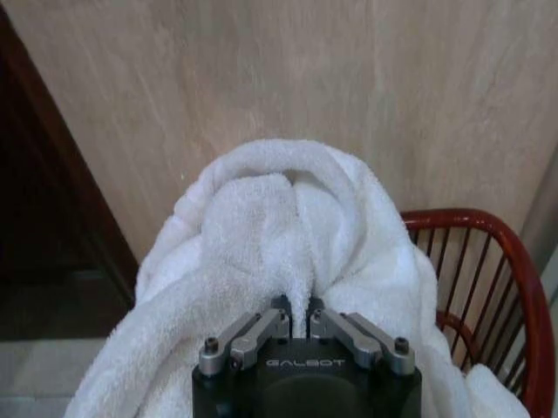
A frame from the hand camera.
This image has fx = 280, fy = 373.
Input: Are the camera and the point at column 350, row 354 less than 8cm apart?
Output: No.
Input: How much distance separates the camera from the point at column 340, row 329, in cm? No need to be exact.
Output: Approximately 15cm.
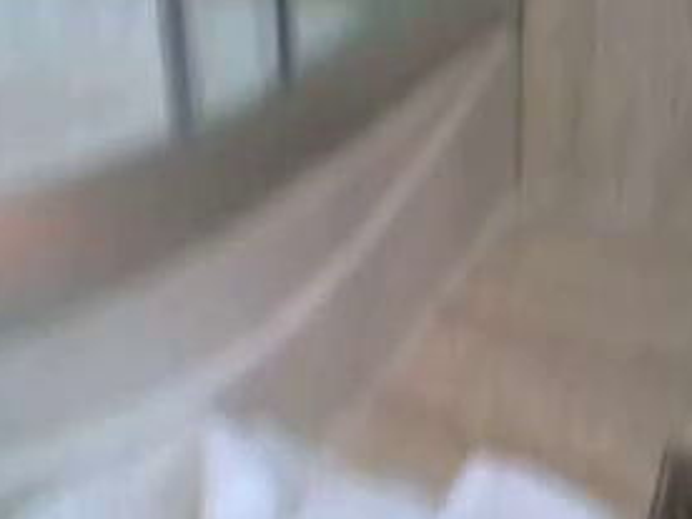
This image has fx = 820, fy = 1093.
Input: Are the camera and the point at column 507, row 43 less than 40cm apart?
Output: No.
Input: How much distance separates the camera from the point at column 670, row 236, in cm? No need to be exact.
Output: Approximately 78cm.
